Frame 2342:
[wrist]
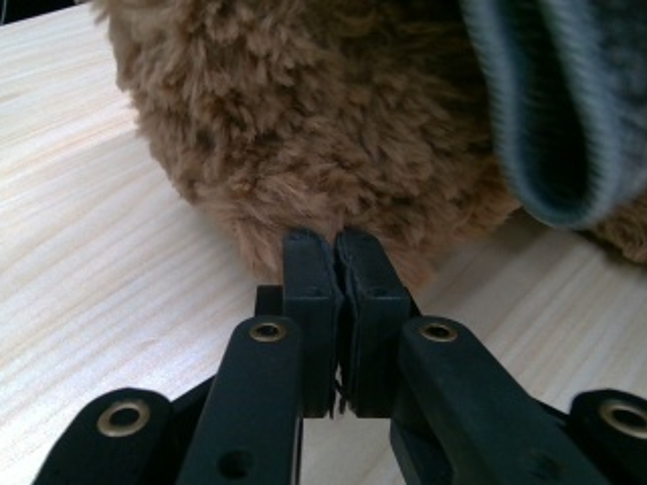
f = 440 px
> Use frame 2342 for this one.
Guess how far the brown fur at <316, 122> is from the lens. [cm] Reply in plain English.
From the lens, the brown fur at <316, 122> is about 9.7 cm away.
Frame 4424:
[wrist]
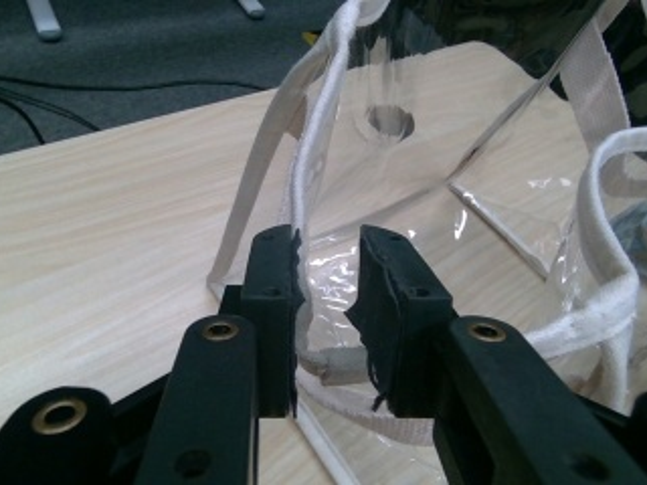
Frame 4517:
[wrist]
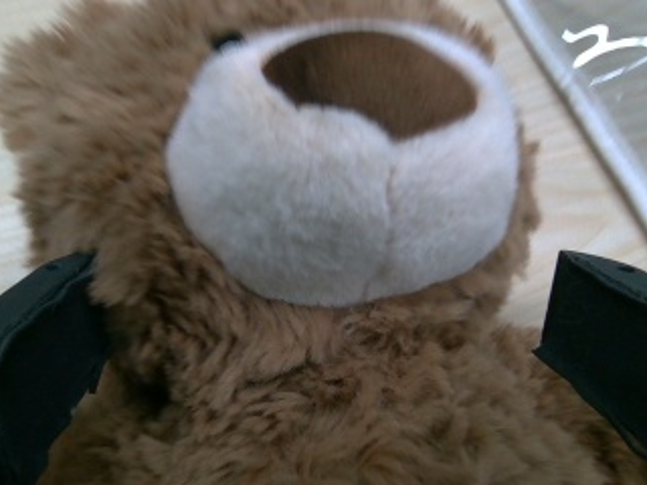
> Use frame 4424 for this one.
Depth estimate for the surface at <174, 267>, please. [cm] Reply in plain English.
The surface at <174, 267> has a depth from the camera of 30.0 cm.
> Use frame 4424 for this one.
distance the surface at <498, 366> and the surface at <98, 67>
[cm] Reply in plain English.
The distance of the surface at <498, 366> from the surface at <98, 67> is about 156.1 cm.
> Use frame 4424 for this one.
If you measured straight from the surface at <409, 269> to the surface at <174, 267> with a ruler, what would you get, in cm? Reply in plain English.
The Euclidean distance from the surface at <409, 269> to the surface at <174, 267> measures 24.3 cm.
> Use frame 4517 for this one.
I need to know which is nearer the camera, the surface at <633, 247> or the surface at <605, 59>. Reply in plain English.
In the comparison between the surface at <633, 247> and the surface at <605, 59>, the closer to the camera is the surface at <633, 247>.
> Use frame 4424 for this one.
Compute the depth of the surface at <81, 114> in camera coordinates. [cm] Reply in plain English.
The picture puts the surface at <81, 114> at a depth of 119.9 cm.
